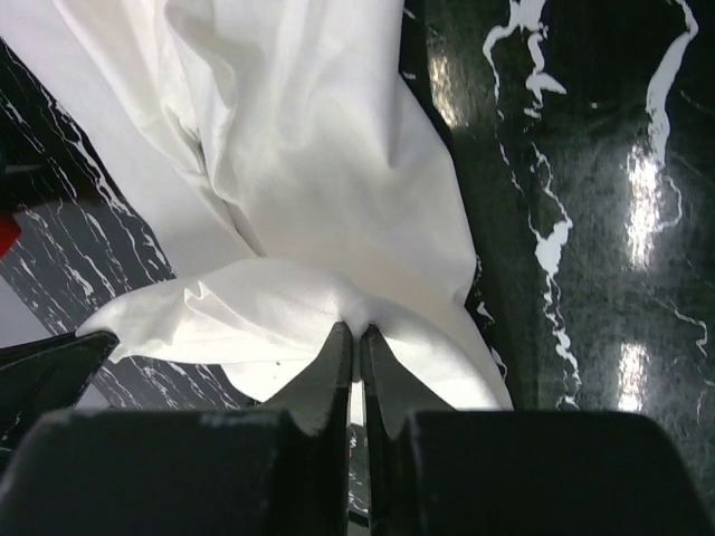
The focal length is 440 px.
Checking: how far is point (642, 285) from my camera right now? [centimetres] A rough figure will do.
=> Approximately 18 cm
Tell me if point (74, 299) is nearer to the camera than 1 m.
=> Yes
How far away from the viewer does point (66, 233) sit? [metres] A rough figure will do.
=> Approximately 0.42 m
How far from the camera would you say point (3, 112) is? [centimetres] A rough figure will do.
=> Approximately 34 cm
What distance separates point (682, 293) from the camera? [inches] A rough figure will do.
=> Approximately 7 in
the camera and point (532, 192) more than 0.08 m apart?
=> Yes
